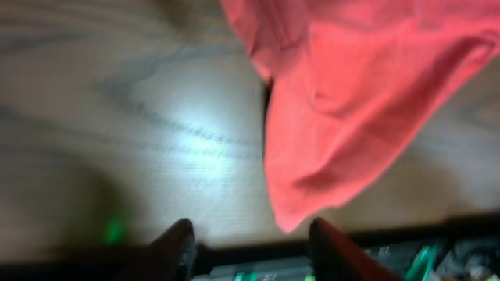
Centering the claw on the red cloth at pixel x=367, y=61 means moving it 8.7cm to the right and 4.3cm up.
The approach-axis offset between the TCP and the red cloth at pixel x=367, y=61 is 12.5cm.
